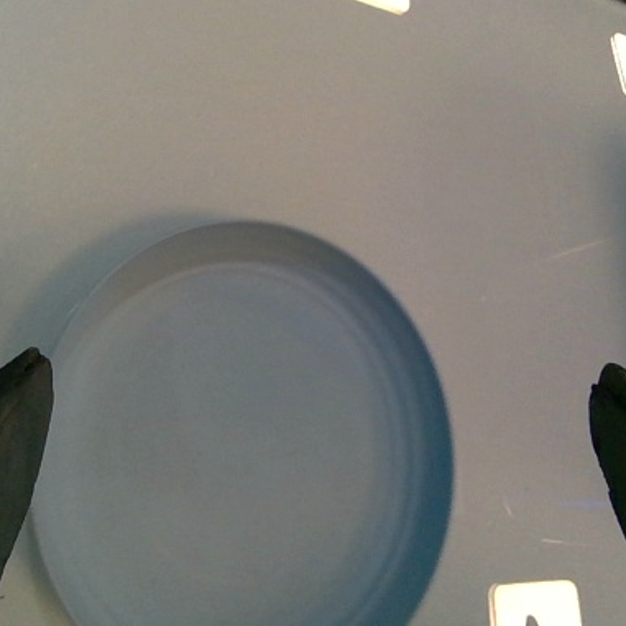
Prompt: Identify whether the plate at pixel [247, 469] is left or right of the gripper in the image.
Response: Left, judging by the image.

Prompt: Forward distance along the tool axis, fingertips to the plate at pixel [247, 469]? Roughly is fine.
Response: Roughly 0.12 m.

